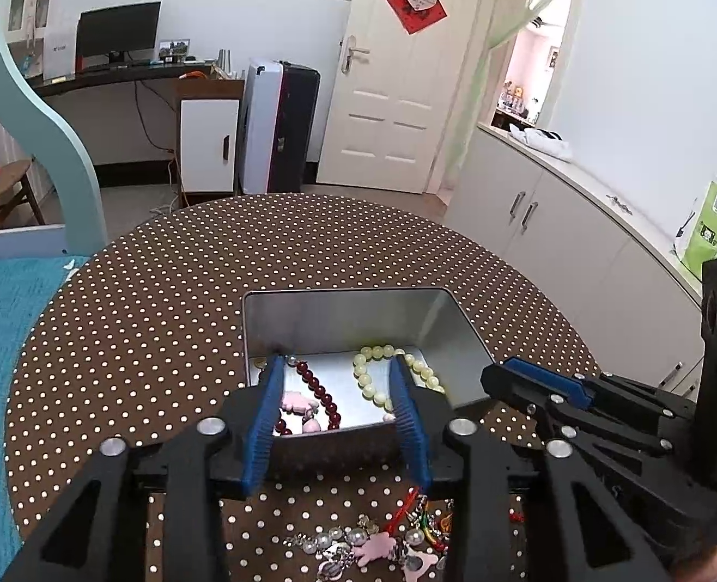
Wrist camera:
the open metal tin at (351, 315) range from camera - 23.0 cm
distance the open metal tin at (351, 315) to the point at (62, 314) - 25.1 cm
the point at (134, 332) or the point at (377, 163) in front - the point at (134, 332)
